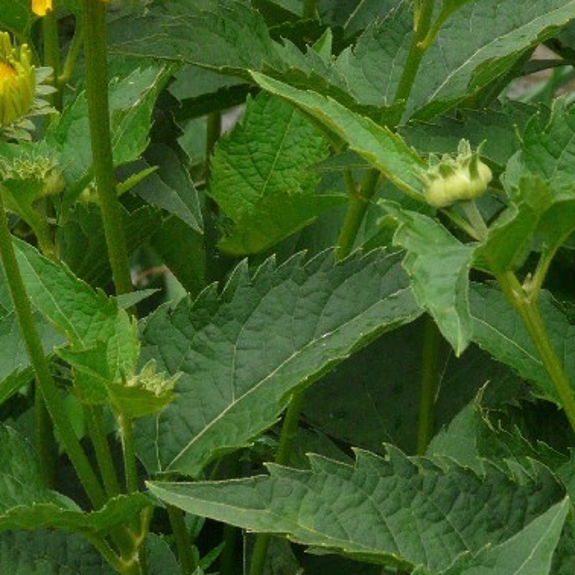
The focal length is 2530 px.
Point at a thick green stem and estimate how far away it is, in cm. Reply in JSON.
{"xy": [28, 323], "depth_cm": 35.5}
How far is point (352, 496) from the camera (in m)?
0.37
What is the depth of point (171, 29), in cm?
41.2
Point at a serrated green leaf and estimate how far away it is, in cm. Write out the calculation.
Position in the image: (374, 505)
Edges: (155, 496), (554, 502)
Size in pixels = √((554 − 155)² + (502 − 496)²) = 399 px
Physical size ≈ 5.8 cm
Distance from the camera = focal length × physical size ÷ size in pixels = 2530 × 5.8 ÷ 399 = 36.8 cm
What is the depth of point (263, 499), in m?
0.36
